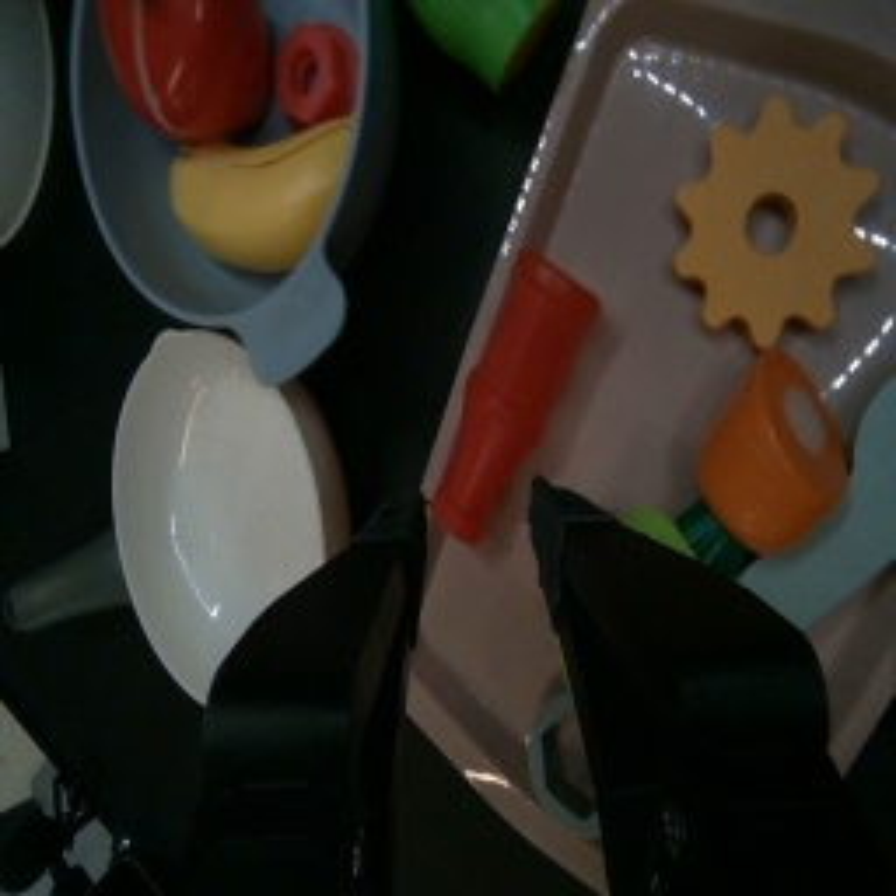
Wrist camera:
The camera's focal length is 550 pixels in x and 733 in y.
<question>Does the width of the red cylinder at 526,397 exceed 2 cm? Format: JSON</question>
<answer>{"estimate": true}</answer>
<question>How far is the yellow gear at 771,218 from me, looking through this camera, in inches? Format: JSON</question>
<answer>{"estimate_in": 7.3}</answer>
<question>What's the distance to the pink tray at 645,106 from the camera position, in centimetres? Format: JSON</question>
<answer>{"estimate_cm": 19.5}</answer>
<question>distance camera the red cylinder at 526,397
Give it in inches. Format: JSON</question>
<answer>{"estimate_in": 7.5}</answer>
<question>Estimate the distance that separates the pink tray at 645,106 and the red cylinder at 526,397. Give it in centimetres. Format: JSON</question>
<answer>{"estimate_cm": 9.0}</answer>
